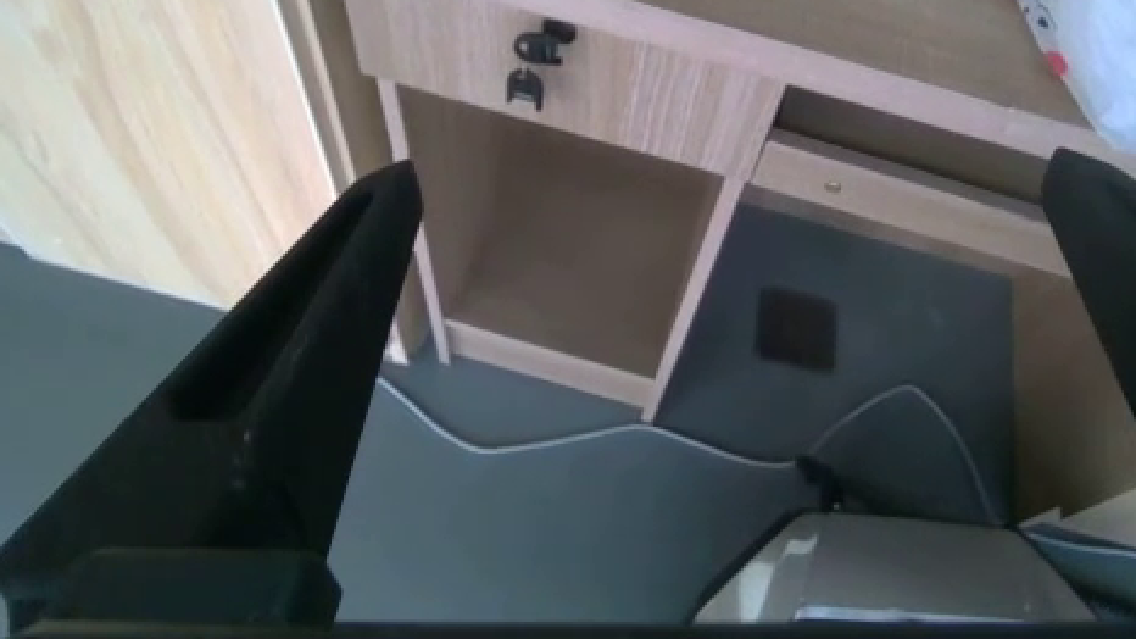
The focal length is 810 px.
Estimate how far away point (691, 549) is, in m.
0.969
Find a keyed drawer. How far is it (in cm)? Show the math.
Location: (639, 96)
Opposite edges: (353, 15), (766, 130)
Size in the image = sqrt((766 - 353)^2 + (130 - 15)^2) = 429 px
True size ≈ 28.6 cm
Depth = focal length * true size / size in the image = 810 * 28.6 / 429 = 54.0 cm
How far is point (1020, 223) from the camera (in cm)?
54.0
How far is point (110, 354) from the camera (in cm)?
103.6
